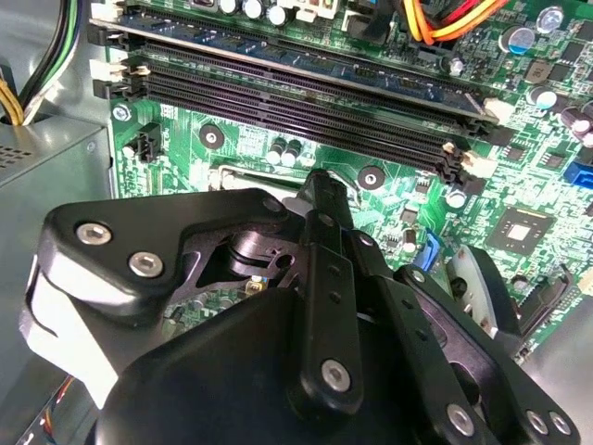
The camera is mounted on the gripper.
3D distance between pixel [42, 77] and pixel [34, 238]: 3 inches
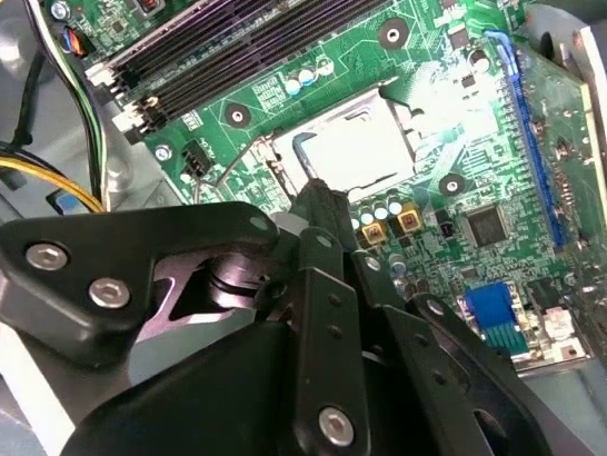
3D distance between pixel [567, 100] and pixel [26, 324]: 6 inches
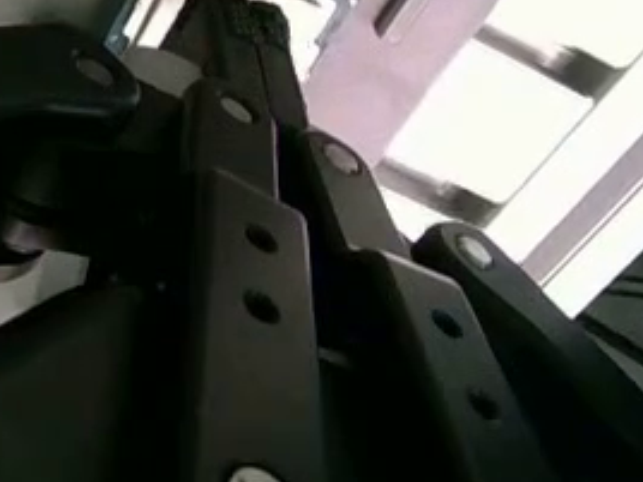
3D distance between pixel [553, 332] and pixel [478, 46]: 4 inches
